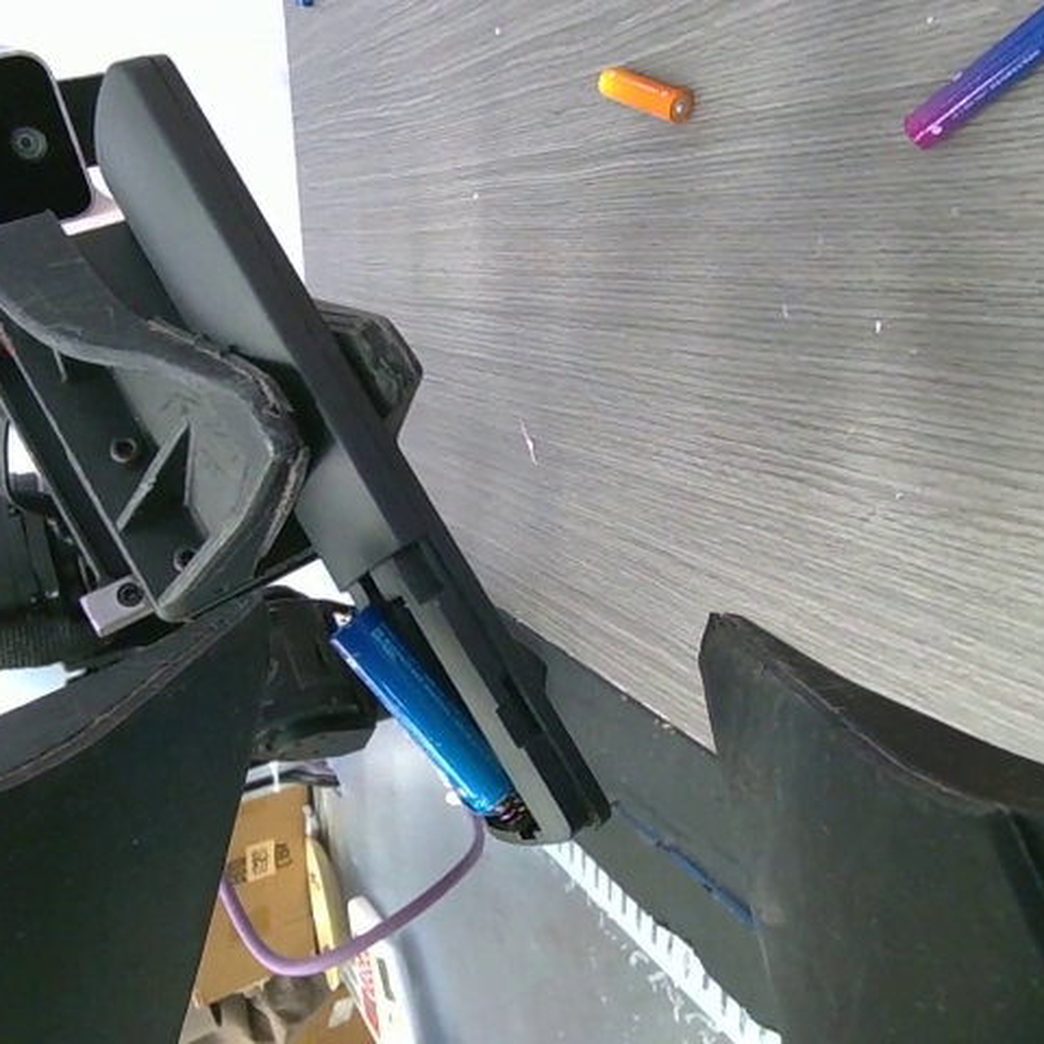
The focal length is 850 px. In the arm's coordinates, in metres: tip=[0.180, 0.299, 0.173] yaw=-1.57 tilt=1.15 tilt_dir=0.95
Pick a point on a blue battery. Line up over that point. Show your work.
Blue battery: at (368, 642)
Where the gripper would land: (1009, 503)
Offset right in the image ≈ -0.009 m
Offset up in the image ≈ -0.003 m
Image right, in the arm's axes = (cos(yaw), sin(yaw)) = (cos(-1.57), sin(-1.57)) = (0.001, -1.000)
Image up, in the arm's axes = (-sin(yaw), cos(yaw)) = (1.000, 0.001)
Move = offset right × image right + offset up × image up = -0.009 × (0.001, -1.000) + (-0.003) × (1.000, 0.001) = (-0.003, 0.009) m
New position = tip + move = (0.180, 0.299) + (-0.003, 0.009) = (0.177, 0.308) m
Length of the move = √((-0.003)² + 0.009²) = 0.009 m
Lined up before the move (within 0.02 m)? 0.009 < 0.02, so yes
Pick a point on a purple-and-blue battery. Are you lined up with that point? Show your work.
Purple-and-blue battery: at (1034, 42)
Where the gripper would land: (1009, 503)
Offset right in the image ≈ -0.009 m (as if seen from straight overhead; perspective puts the point's pixel right of the landing spot)
Offset up in the image ≈ 0.108 m
Image right, in the arm's axes = (cos(yaw), sin(yaw)) = (cos(-1.57), sin(-1.57)) = (0.001, -1.000)
Image up, in the arm's axes = (-sin(yaw), cos(yaw)) = (1.000, 0.001)
Move = offset right × image right + offset up × image up = -0.009 × (0.001, -1.000) + 0.108 × (1.000, 0.001) = (0.108, 0.009) m
New position = tip + move = (0.180, 0.299) + (0.108, 0.009) = (0.288, 0.308) m
Length of the move = √(0.108² + 0.009²) = 0.108 m
Lined up (within 0.02 m)? 0.108 ≥ 0.02, so no
